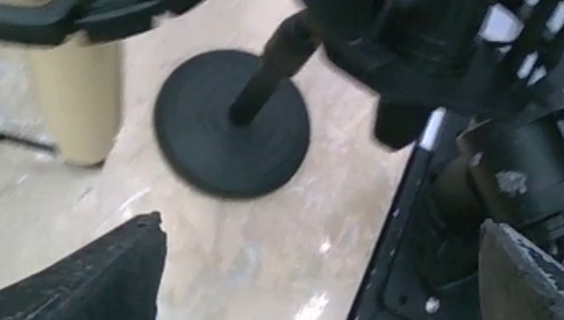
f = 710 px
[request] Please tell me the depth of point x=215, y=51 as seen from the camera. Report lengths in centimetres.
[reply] 50.5 centimetres
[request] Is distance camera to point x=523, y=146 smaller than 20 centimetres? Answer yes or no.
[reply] No
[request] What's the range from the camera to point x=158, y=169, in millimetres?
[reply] 480 millimetres
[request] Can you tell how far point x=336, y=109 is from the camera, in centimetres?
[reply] 53.6 centimetres
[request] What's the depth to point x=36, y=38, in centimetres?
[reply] 15.1 centimetres
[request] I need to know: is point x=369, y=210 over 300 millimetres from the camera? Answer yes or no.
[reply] Yes
